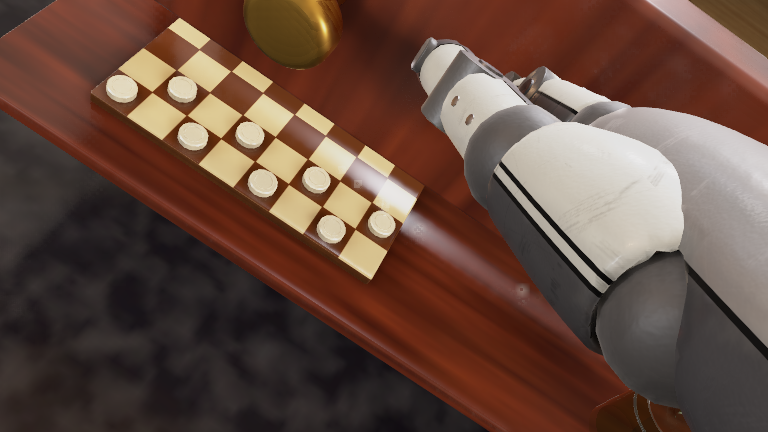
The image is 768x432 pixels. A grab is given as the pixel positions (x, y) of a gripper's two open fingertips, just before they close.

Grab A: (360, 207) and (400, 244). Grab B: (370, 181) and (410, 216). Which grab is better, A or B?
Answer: A

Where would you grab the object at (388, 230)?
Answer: [[361, 210], [398, 241]]

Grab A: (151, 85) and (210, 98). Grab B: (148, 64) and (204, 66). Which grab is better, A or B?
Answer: A

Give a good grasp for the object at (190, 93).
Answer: [[156, 84], [205, 98]]

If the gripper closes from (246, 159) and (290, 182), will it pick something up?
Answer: No

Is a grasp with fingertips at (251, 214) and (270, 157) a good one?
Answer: Yes

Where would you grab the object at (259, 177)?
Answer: [[238, 174], [284, 195]]

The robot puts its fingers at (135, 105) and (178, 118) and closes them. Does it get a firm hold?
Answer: No

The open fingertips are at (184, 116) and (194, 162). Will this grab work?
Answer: Yes

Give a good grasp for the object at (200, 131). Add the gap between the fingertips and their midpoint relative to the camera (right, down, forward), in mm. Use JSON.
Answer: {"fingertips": [[166, 131], [218, 146]], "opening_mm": 50, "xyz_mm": [-184, -74, 639]}

